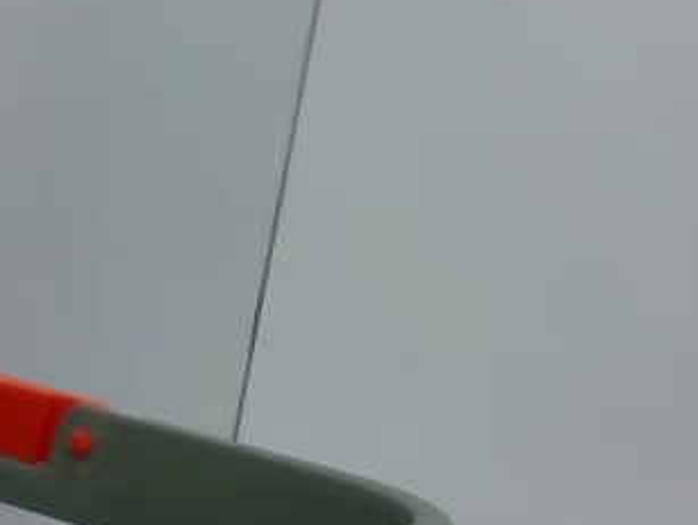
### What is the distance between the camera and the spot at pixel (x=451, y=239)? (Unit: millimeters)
It's about 898 mm away.

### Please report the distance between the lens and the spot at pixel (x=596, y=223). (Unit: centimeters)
The depth is 87.5 cm.

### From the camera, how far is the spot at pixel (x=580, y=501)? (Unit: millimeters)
I'd estimate 877 mm.

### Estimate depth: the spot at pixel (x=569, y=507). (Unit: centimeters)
It's 87.9 cm away.

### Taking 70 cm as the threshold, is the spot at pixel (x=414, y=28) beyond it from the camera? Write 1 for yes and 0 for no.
1

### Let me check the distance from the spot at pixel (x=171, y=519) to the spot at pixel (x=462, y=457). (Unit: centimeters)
Somewhere around 52.0 cm.

